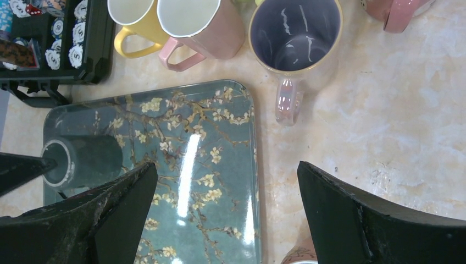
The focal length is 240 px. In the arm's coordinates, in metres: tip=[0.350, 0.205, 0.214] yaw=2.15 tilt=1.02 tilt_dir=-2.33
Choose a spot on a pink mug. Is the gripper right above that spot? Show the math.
Pink mug: at (395, 12)
Going straight down, the gripper lands at: (279, 162)
Error right in the picture ≈ 0.121 m
Error up in the picture ≈ 0.130 m
Picture right, in the arm's axes = (cos(yaw), sin(yaw)) = (cos(2.15), sin(2.15)) = (-0.547, 0.837)
Picture up, in the arm's axes = (-sin(yaw), cos(yaw)) = (-0.837, -0.547)
Move = error right · picture right + error up · picture up = 0.121 · (-0.547, 0.837) + 0.130 · (-0.837, -0.547) = (-0.175, 0.030) m
New position = tip + move = (0.350, 0.205) + (-0.175, 0.030) = (0.175, 0.235) m
Length of the move = √((-0.175)² + 0.030²) = 0.178 m
Lined up (within 0.02 m)? 0.178 ≥ 0.02, so no
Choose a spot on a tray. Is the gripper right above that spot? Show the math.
Tray: at (182, 127)
Going straight down, the gripper lands at: (279, 162)
Error right in the picture ≈ -0.153 m
Error up in the picture ≈ 0.055 m
Picture right, in the arm's axes = (cos(yaw), sin(yaw)) = (cos(2.15), sin(2.15)) = (-0.547, 0.837)
Picture up, in the arm's axes = (-sin(yaw), cos(yaw)) = (-0.837, -0.547)
Move = error right · picture right + error up · picture up = -0.153 · (-0.547, 0.837) + 0.055 · (-0.837, -0.547) = (0.038, -0.158) m
New position = tip + move = (0.350, 0.205) + (0.038, -0.158) = (0.388, 0.047) m
Length of the move = √(0.038² + (-0.158)²) = 0.163 m
Lined up (within 0.02 m)? 0.163 ≥ 0.02, so no
